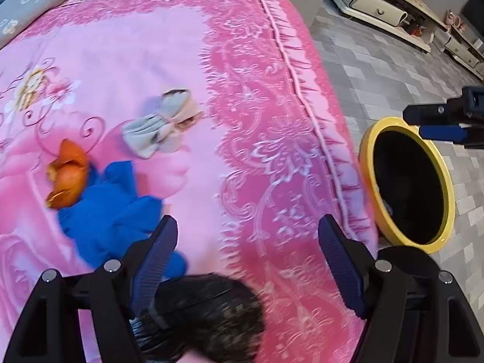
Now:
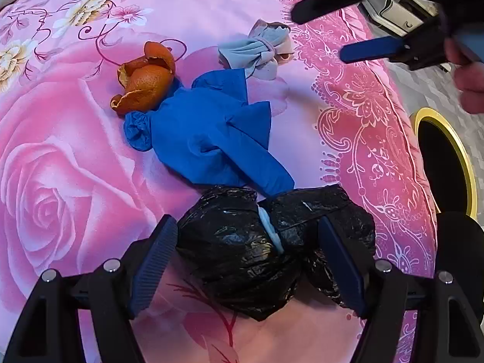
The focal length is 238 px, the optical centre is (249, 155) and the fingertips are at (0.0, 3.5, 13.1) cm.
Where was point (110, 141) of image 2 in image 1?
[52, 232]
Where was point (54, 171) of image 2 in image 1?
[23, 257]
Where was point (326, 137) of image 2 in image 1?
[228, 206]
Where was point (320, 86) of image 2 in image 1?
[226, 147]
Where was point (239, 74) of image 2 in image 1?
[129, 168]
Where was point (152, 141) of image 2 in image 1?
[74, 236]
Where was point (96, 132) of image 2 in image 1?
[43, 225]
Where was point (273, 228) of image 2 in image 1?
[157, 312]
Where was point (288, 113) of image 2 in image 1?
[189, 187]
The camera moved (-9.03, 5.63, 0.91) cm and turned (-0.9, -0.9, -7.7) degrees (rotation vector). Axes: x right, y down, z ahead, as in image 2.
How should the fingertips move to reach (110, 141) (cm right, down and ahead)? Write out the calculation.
Same point in image 1: (52, 232)
Lens distortion: too large to triangulate
Depth by eye ≈ 15.4 cm
Right of the camera ≈ -10.3 cm
Down from the camera ≈ -1.1 cm
From the fingertips = (right, down, depth) - fingertips = (-10.3, -1.1, 15.4) - (0.0, 3.5, 13.1) = (-10.3, -4.6, 2.3) cm
Is that point where the fingertips would close? no
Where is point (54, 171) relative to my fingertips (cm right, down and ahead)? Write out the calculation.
Same point in image 1: (23, 257)
Lens distortion: too large to triangulate
Depth by eye ≈ 12.9 cm
Right of the camera ≈ -14.1 cm
Down from the camera ≈ 1.2 cm
From the fingertips = (right, down, depth) - fingertips = (-14.1, 1.2, 12.9) - (0.0, 3.5, 13.1) = (-14.1, -2.3, -0.2) cm
Is that point where the fingertips would close? no
